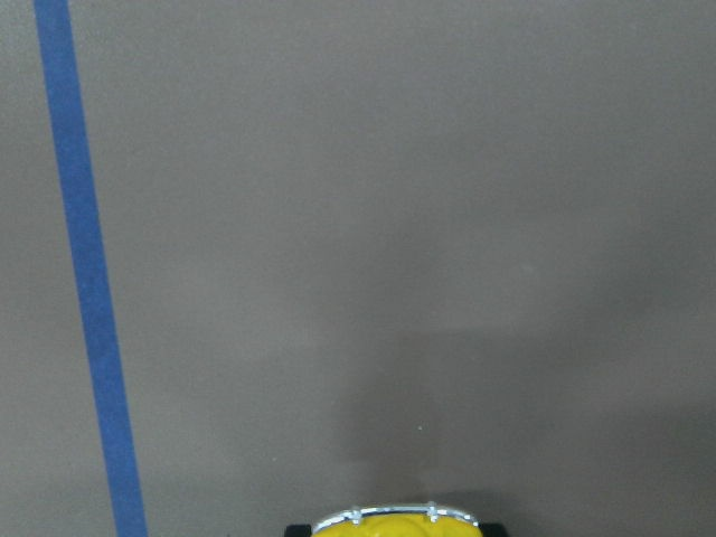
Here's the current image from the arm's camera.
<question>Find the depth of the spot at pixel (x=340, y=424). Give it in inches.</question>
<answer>Around 6.8 in</answer>
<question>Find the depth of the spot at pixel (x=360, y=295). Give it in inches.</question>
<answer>Around 6.6 in</answer>
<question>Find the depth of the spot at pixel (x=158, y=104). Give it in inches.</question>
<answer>Around 6.3 in</answer>
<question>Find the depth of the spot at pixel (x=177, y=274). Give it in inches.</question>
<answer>Around 6.5 in</answer>
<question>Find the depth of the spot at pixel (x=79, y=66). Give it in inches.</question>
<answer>Around 6.2 in</answer>
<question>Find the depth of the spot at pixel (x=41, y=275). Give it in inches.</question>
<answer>Around 6.5 in</answer>
